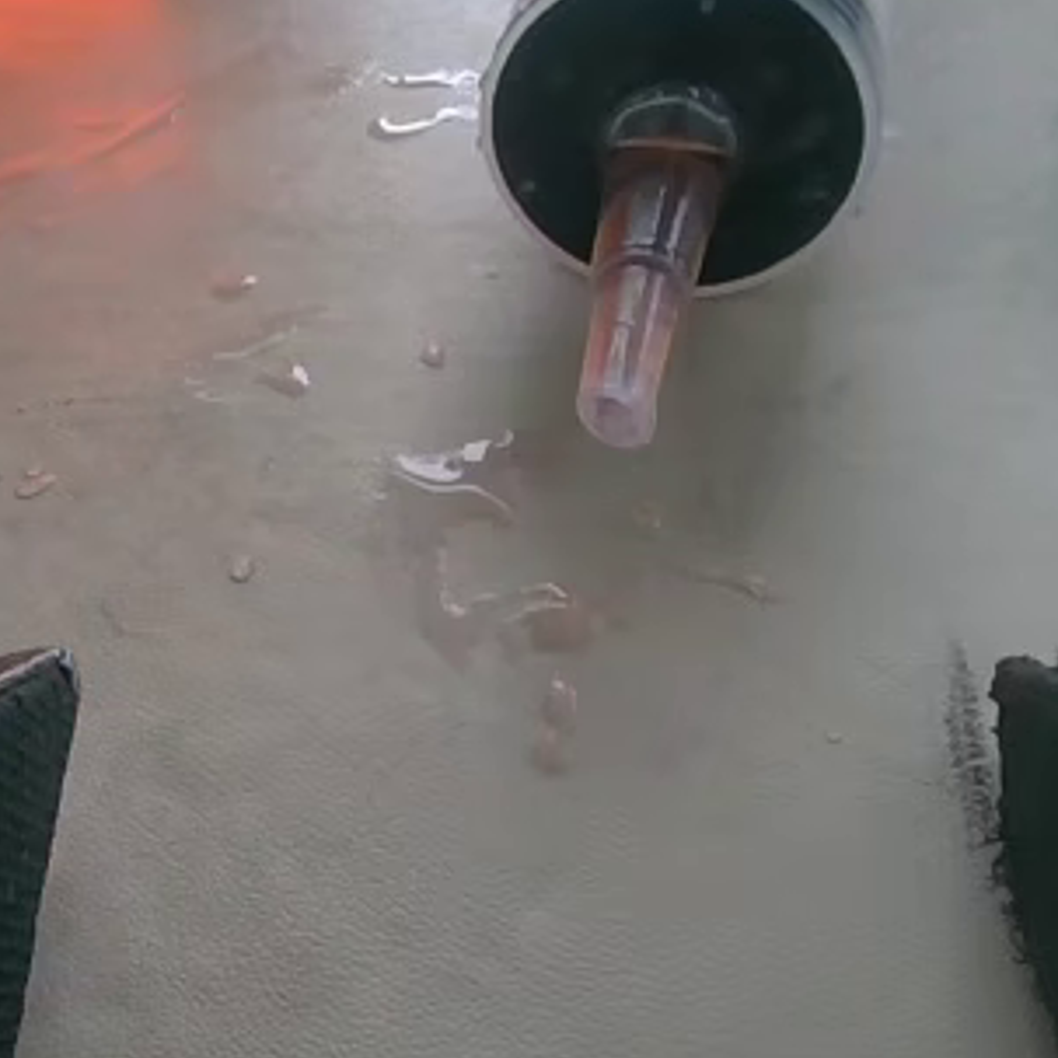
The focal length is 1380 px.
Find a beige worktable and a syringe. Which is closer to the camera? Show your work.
Beige worktable: pixel (427, 1038), depth ≈ 9.6 cm
Syringe: pixel (682, 82), depth ≈ 11.7 cm
Depths: 9.6 < 11.7
Answer: beige worktable
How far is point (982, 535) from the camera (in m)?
0.12
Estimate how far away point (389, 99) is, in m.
0.17
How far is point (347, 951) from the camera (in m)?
0.10
